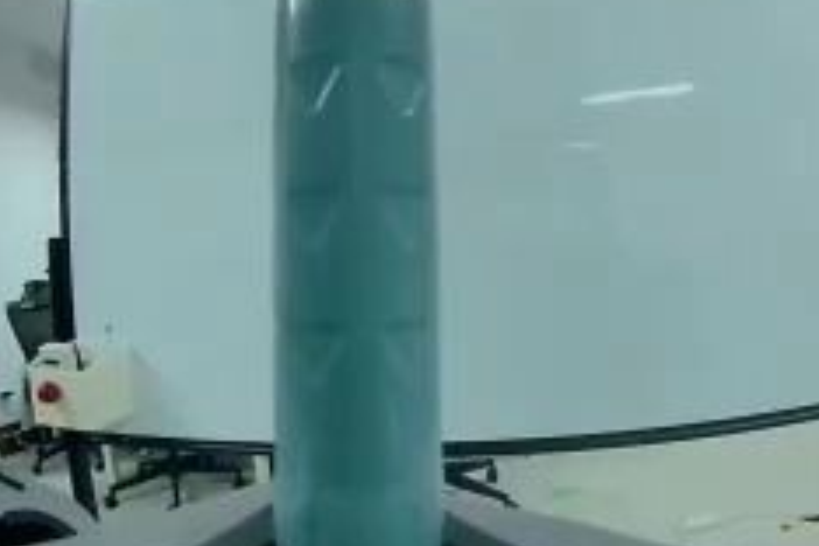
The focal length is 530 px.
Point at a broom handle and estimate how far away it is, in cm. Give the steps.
Location: (351, 281)
Opposite edges: (278, 383), (435, 383)
Apparent size = 435 - 278 = 157 px
Real size ≈ 2.2 cm
Depth = focal length * real size / apparent size = 530 * 2.2 / 157 = 7.4 cm
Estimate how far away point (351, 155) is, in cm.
6.8
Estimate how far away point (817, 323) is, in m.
0.489
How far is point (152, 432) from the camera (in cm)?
68.5
